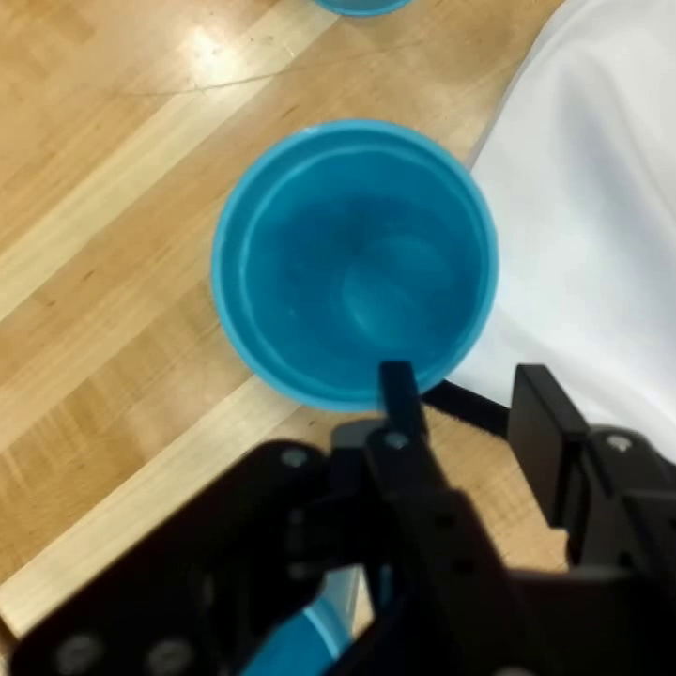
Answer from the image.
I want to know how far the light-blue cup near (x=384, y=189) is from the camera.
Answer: about 213 mm
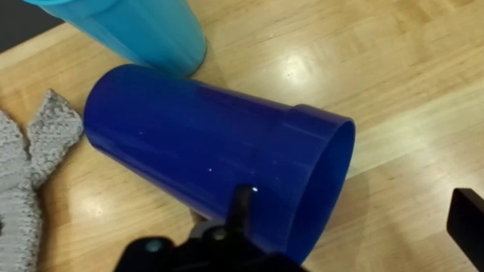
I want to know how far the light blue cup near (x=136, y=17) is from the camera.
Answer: about 200 mm
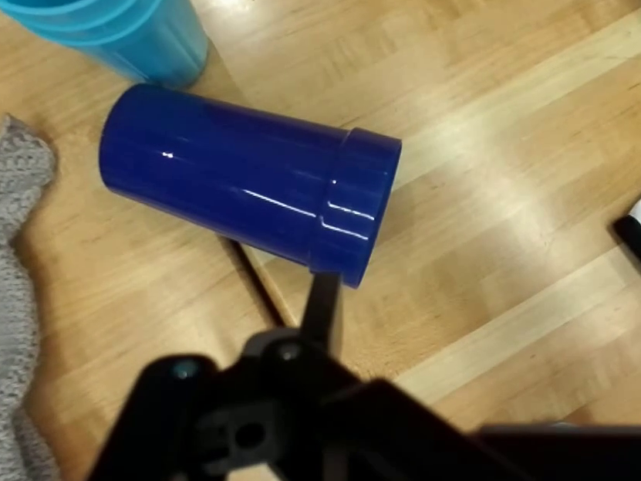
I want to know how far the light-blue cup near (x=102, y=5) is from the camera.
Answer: about 221 mm
